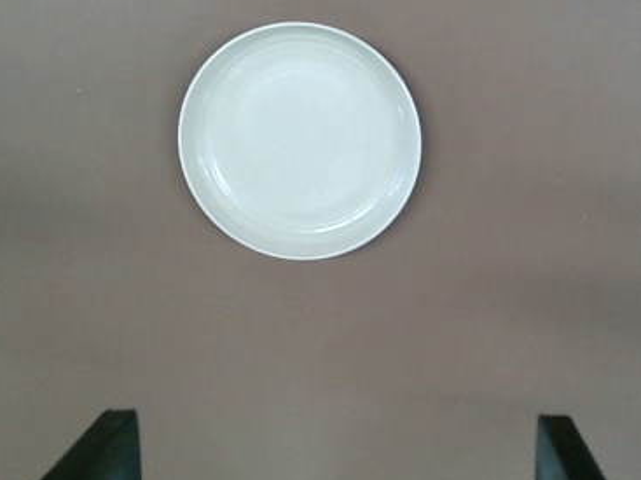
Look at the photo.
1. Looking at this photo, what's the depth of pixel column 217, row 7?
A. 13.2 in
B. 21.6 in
B. 21.6 in
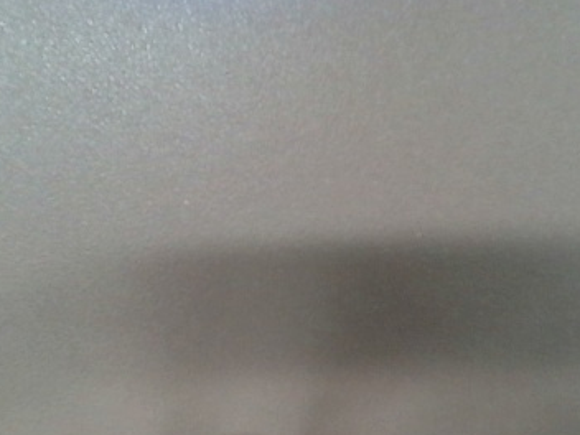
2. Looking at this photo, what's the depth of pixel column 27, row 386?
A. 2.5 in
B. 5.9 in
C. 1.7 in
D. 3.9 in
B. 5.9 in
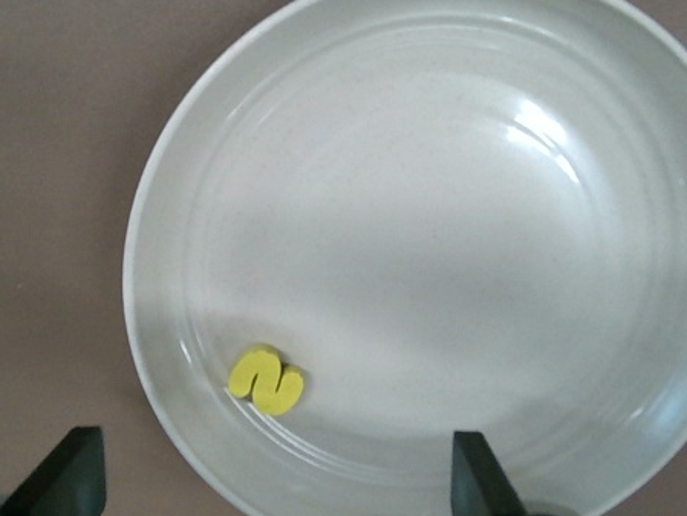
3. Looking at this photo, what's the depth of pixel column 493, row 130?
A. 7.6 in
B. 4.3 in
A. 7.6 in
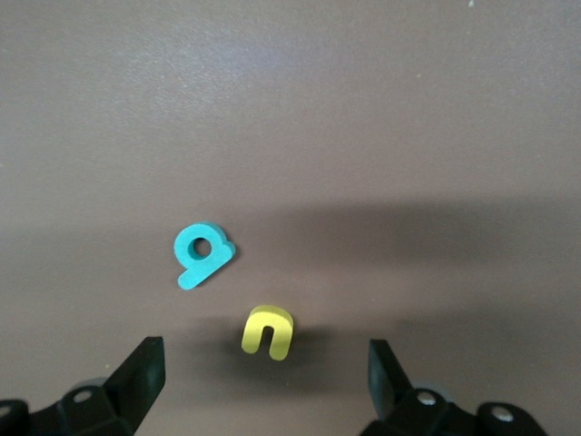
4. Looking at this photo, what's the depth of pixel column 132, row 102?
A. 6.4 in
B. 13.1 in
A. 6.4 in
